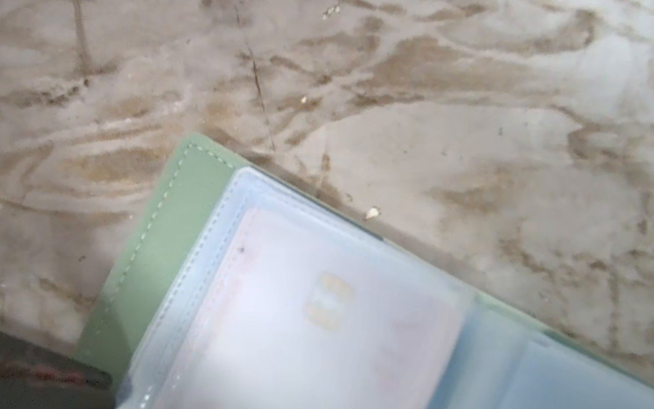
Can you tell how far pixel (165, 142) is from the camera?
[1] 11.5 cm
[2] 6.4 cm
[1] 11.5 cm
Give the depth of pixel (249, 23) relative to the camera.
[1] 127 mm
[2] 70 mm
[1] 127 mm
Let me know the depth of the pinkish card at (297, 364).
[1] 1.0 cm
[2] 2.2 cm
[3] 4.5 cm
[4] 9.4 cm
[4] 9.4 cm
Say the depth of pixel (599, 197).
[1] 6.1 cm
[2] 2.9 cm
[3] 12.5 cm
[3] 12.5 cm
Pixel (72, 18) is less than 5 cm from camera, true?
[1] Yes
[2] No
[2] No
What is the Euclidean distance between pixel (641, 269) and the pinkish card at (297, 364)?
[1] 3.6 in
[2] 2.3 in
[1] 3.6 in
